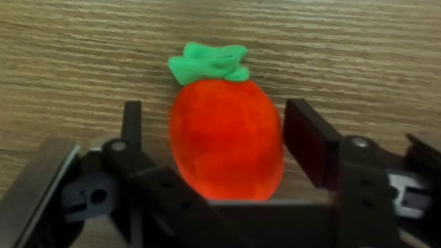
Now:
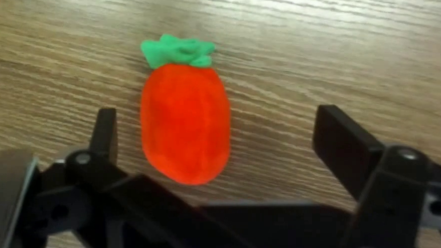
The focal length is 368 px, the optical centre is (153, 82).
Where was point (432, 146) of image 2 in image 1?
out of view
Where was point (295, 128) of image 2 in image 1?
out of view
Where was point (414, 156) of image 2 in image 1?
on the gripper
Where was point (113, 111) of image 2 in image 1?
on the gripper
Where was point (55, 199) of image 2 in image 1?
on the gripper
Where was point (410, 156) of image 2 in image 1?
on the gripper
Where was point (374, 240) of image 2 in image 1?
on the gripper
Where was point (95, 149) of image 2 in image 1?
on the gripper
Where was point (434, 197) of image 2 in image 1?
on the gripper
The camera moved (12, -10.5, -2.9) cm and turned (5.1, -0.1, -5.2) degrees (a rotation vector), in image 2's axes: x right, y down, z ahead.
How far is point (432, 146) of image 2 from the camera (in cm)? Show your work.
In image 1: out of view, so can't triangulate
Depth by eye ≈ 19.9 cm
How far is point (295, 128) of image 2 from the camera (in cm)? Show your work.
In image 1: out of view, so can't triangulate
Depth by eye ≈ 20.4 cm
